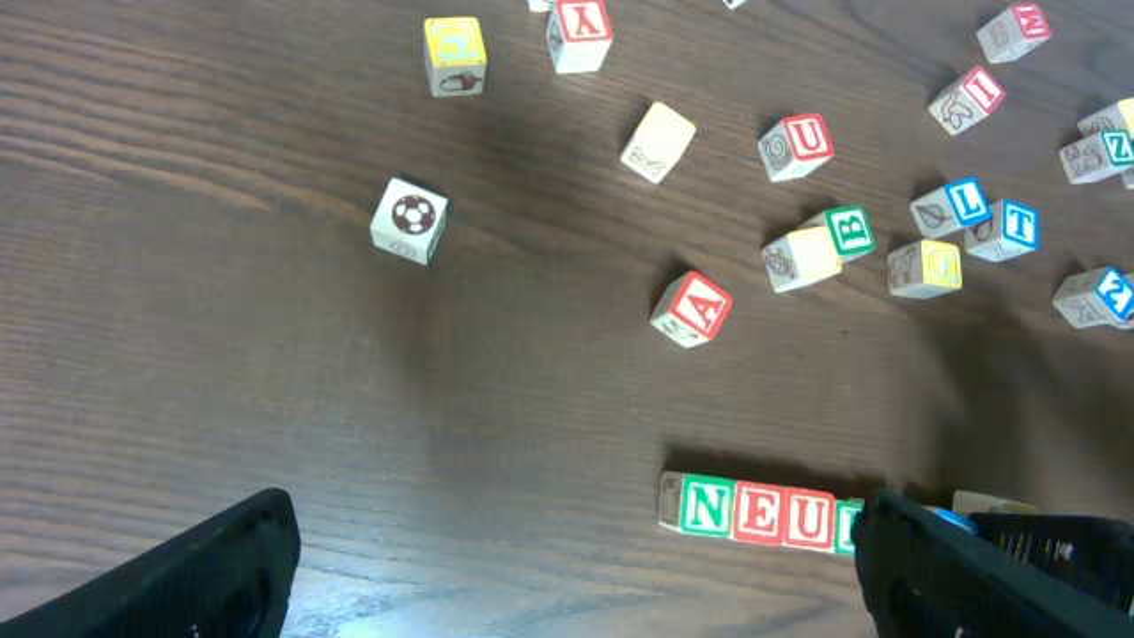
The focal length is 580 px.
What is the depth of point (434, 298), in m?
0.32
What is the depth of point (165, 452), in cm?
27.0
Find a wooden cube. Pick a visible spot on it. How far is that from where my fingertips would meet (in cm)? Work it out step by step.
Where the fingertips would meet: pixel (565, 523), depth ≈ 9.5 cm
Wooden cube: pixel (454, 41), depth ≈ 31.5 cm
Forward = object depth - fingertip depth = 31.5 - 9.5 = 22.0 cm
Right of the fingertips ≈ -6.3 cm
Down from the fingertips ≈ -18.7 cm
Total distance = sqrt(forward^2 + right^2 + down^2) = sqrt(22.0^2 + (-6.3)^2 + (-18.7)^2) = 29.6 cm
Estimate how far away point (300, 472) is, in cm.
28.2
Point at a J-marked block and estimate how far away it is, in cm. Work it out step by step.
Pixel: (408, 224)
Edge pixels: (396, 254), (422, 188)
Span in the image = sqrt((422 - 396)^2 + (254 - 188)^2) = 71 px
Physical span ≈ 3.7 cm
Depth = focal length * physical span / span in the image = 580 * 3.7 / 71 = 30.2 cm
